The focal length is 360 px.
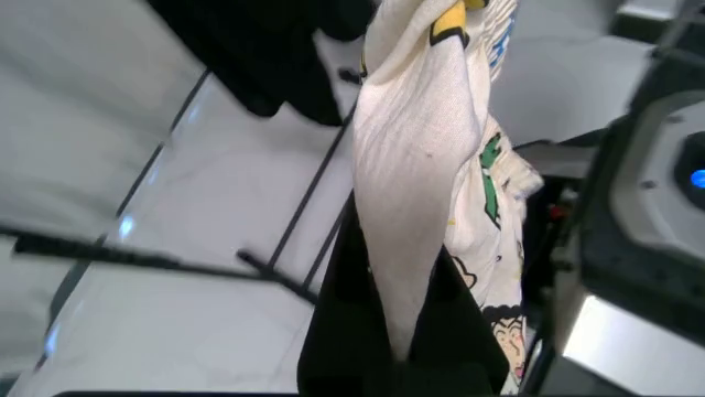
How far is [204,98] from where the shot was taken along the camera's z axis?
148.6 centimetres

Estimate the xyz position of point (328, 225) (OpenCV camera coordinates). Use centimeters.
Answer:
(-7.3, 8.4, 115.8)

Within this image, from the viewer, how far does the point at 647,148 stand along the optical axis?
0.295 metres

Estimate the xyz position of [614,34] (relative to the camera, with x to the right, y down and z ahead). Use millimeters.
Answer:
(757, -475, 1014)

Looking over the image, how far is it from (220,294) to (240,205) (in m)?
0.315

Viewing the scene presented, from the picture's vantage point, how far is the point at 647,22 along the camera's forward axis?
0.917 meters

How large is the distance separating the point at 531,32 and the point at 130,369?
68.39 inches

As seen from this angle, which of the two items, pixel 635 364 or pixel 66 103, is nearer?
pixel 635 364

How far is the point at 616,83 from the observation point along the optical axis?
978 millimetres

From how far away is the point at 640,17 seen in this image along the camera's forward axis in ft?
3.011

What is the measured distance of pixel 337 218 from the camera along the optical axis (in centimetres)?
113.6

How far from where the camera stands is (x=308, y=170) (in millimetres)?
1243

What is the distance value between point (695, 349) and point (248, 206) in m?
1.195

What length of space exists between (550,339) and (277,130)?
1.199 m

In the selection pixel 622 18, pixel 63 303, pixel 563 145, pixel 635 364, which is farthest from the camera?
pixel 63 303

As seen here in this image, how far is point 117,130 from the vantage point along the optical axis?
130.4cm

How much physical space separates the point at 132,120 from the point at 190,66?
0.316 metres

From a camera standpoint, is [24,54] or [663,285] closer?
[663,285]

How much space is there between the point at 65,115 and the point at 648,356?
151.1 centimetres

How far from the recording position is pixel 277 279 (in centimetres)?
108.6

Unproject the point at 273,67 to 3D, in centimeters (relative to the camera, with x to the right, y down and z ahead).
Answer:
(-14.5, -24.7, 66.5)

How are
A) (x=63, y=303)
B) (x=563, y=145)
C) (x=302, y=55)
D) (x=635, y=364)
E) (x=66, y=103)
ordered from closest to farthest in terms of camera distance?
1. (x=635, y=364)
2. (x=302, y=55)
3. (x=563, y=145)
4. (x=66, y=103)
5. (x=63, y=303)
